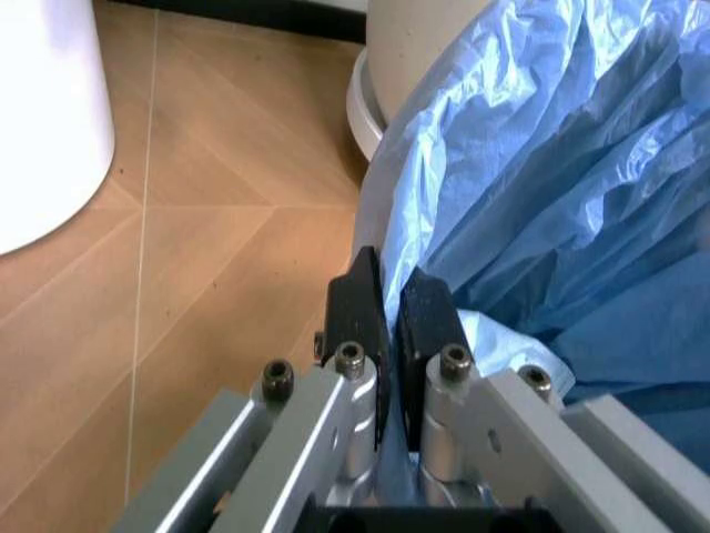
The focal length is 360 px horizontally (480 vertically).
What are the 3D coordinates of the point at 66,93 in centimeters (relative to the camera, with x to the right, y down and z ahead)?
(-33.7, -15.3, 41.6)

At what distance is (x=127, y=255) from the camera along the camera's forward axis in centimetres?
49.1

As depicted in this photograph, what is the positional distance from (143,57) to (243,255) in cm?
39.8

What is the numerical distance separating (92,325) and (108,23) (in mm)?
512

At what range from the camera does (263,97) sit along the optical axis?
732mm

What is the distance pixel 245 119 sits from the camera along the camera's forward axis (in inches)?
27.01

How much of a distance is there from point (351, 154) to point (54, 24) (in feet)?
1.542

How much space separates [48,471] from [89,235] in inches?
9.18

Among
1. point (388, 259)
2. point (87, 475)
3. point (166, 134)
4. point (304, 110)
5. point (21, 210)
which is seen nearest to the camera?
point (388, 259)

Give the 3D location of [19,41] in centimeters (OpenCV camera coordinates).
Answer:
(-32.7, -16.6, 34.8)

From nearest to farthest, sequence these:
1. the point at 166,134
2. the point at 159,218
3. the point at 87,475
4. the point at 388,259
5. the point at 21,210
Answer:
the point at 388,259 → the point at 87,475 → the point at 21,210 → the point at 159,218 → the point at 166,134

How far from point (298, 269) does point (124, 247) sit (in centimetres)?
24.5

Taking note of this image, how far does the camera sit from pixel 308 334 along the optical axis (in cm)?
51.5

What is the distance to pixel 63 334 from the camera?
0.423m

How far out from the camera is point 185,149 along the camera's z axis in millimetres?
607

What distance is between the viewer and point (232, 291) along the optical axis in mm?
513

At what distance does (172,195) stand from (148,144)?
0.094 metres

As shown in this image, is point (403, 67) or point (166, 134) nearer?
point (403, 67)

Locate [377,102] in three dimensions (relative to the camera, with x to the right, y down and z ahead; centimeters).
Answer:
(4.4, -22.1, 63.8)

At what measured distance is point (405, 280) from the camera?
0.372ft

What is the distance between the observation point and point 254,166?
0.636m

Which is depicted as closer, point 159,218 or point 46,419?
point 46,419

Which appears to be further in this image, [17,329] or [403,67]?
[403,67]
